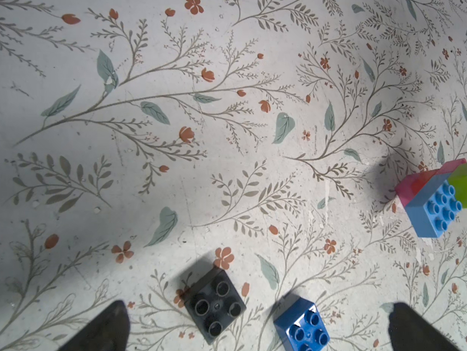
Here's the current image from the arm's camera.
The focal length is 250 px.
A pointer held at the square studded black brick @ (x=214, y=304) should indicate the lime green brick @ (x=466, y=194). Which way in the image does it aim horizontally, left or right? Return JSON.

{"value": "right"}

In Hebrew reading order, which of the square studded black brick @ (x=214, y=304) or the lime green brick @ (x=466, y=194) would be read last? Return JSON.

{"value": "the square studded black brick"}

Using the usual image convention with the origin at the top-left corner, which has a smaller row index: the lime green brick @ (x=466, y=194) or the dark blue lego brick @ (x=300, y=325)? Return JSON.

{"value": "the lime green brick"}

